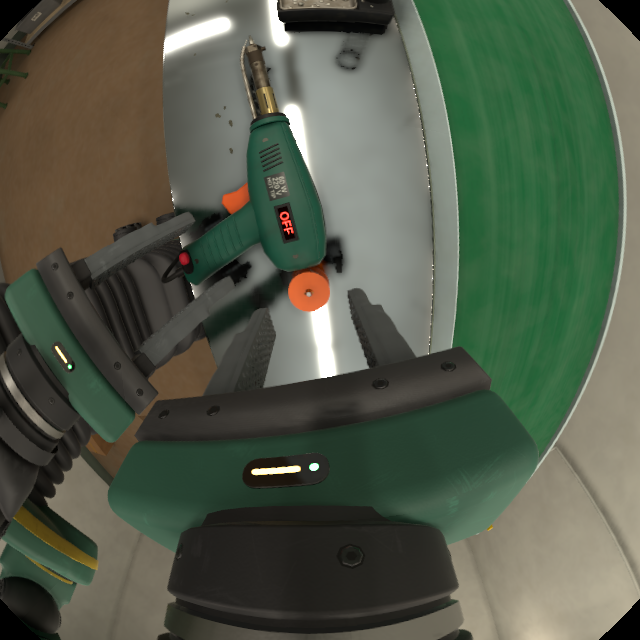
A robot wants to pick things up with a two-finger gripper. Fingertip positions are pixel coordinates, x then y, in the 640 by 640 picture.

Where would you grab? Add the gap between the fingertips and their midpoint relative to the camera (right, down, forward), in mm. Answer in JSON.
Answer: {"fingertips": [[279, 296], [340, 273]], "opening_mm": 61, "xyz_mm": [-10, -33, 238]}

